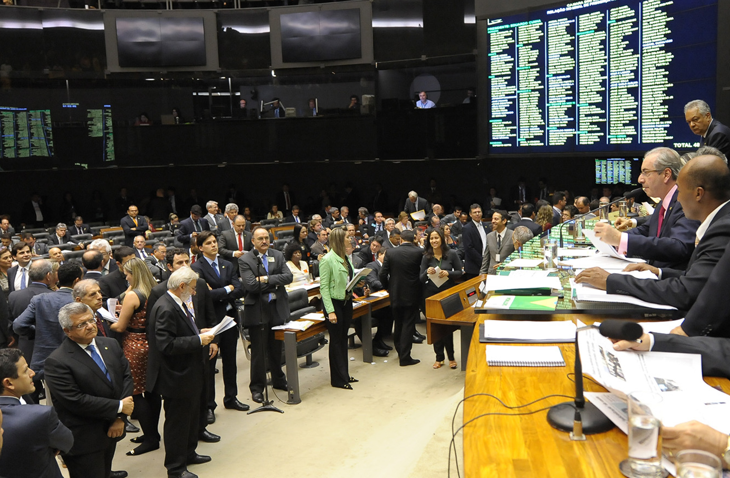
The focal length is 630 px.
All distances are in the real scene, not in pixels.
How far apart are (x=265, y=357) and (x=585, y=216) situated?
11.7ft

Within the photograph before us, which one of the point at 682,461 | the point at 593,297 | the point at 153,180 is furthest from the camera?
the point at 153,180

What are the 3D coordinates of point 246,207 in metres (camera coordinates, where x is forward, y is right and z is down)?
(17.87, -3.24, -0.90)

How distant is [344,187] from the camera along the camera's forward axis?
60.3 ft

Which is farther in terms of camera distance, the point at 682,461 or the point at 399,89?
the point at 399,89

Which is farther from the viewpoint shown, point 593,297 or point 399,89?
point 399,89

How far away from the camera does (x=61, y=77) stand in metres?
16.6

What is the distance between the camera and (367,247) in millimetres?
9327

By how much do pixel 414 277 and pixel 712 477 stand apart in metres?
6.70

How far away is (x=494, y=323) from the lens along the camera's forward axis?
7.82 ft

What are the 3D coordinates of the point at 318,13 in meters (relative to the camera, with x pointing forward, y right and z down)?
(16.41, -1.19, -5.88)

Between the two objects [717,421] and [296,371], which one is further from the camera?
[296,371]

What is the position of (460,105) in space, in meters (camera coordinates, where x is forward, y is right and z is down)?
(14.33, 2.22, -3.08)

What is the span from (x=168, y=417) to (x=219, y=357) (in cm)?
298

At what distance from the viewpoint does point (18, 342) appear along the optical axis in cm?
619

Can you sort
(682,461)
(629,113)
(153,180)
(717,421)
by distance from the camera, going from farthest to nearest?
1. (153,180)
2. (629,113)
3. (717,421)
4. (682,461)

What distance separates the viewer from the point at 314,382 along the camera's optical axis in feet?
24.0

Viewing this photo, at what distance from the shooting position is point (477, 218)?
359 inches

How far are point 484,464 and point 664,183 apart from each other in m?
2.33

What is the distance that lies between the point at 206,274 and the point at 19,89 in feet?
42.2

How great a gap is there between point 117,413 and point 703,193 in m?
3.49

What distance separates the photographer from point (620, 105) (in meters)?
10.4

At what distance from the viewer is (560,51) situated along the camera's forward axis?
11.4 meters
